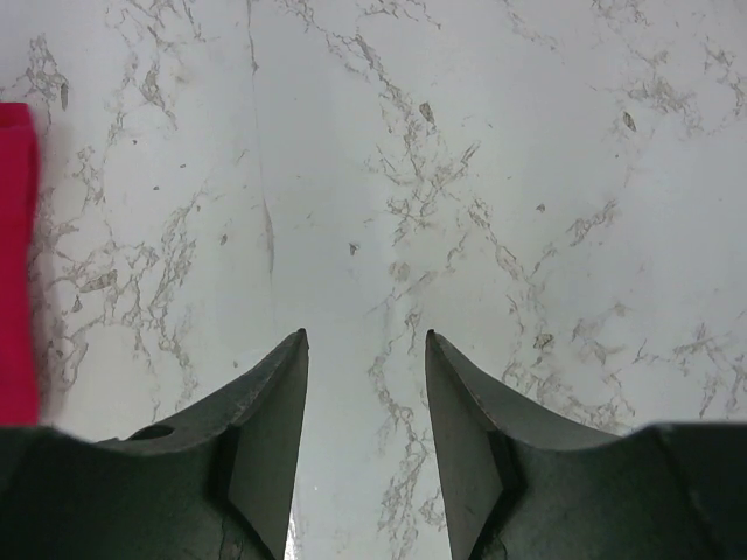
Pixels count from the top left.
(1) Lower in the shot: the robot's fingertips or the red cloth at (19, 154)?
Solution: the robot's fingertips
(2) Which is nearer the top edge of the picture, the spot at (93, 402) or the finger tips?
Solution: the finger tips
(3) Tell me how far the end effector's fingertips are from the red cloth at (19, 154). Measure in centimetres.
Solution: 29.5 cm
